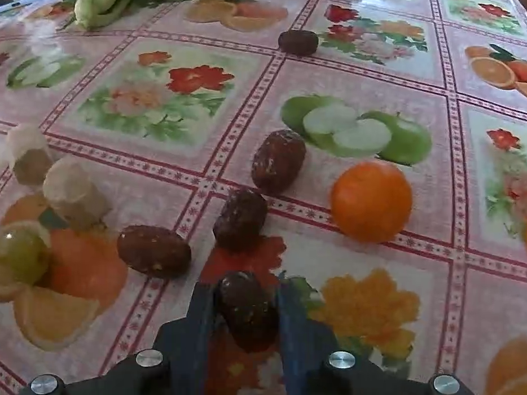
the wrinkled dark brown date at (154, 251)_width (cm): 1.9
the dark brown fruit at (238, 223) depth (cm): 13.3
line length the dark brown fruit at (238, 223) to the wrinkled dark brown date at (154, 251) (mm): 34
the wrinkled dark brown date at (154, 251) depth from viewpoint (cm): 12.5
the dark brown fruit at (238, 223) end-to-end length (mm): 25
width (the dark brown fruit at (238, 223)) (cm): 1.7
